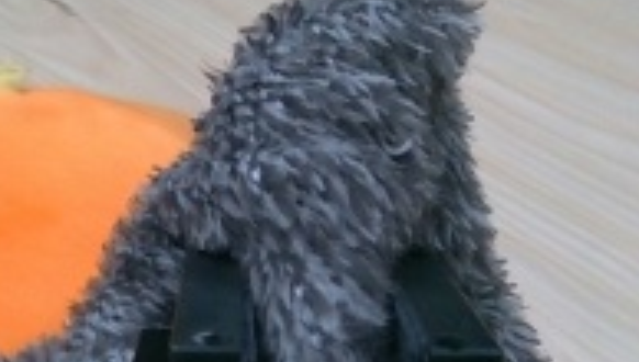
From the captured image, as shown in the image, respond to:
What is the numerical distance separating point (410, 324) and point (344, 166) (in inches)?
0.79

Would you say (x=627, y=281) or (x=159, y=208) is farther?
(x=627, y=281)

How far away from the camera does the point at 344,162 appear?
0.09 m

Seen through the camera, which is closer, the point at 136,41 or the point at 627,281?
the point at 627,281

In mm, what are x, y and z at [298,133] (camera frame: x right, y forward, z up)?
(-3, 87, 6)

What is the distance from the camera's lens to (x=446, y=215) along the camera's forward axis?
9.9 cm

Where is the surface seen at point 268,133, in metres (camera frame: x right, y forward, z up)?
(-0.006, 0.087, 0.006)

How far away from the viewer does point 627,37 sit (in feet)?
1.22

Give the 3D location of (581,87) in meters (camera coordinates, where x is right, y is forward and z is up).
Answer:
(0.115, 0.340, 0.041)

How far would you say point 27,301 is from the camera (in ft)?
0.40

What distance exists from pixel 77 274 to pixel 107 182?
1.7 cm

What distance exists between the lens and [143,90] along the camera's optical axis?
0.35m

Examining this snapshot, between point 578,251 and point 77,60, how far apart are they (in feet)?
0.85

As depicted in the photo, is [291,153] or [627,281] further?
[627,281]

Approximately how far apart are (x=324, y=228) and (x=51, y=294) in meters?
0.06

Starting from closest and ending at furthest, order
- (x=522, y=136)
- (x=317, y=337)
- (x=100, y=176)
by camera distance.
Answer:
(x=317, y=337)
(x=100, y=176)
(x=522, y=136)

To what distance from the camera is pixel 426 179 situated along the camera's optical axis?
9.4 cm

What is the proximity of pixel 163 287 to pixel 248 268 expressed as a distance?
0.53 inches

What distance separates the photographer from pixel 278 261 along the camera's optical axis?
3.31 inches

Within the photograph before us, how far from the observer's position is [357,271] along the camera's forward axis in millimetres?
85

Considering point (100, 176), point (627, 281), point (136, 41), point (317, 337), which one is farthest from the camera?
point (136, 41)

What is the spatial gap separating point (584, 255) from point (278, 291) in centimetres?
20.4

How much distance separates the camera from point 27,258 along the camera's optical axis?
0.12 metres
